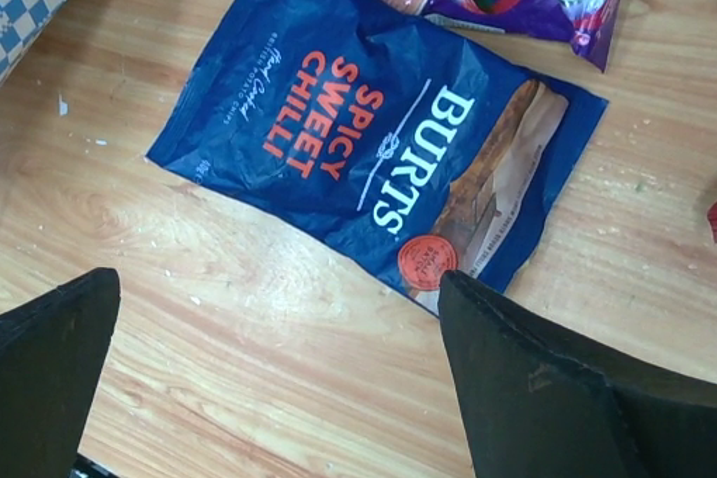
If a tag for the gripper must sit beside it facing away from the blue pack, should it go on the gripper's right or left side?
Answer: left
To approach the blue pack from its side facing away from the gripper, should you come in from the right or left, in the camera's view?
Answer: right
